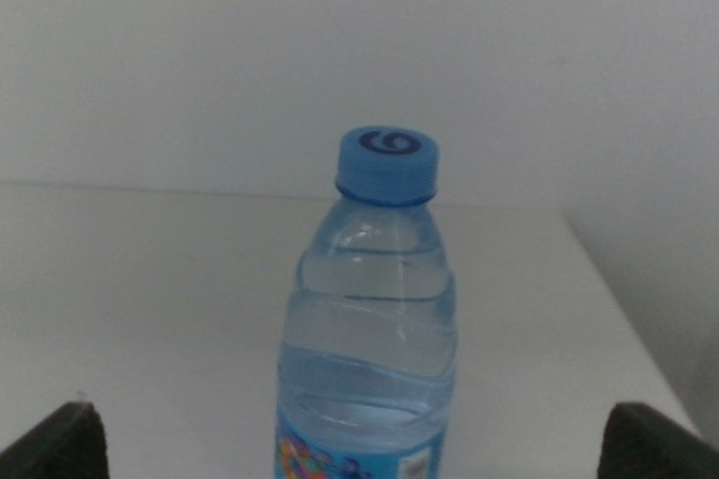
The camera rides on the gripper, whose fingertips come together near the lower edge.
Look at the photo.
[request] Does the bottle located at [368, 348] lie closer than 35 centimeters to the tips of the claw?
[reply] Yes
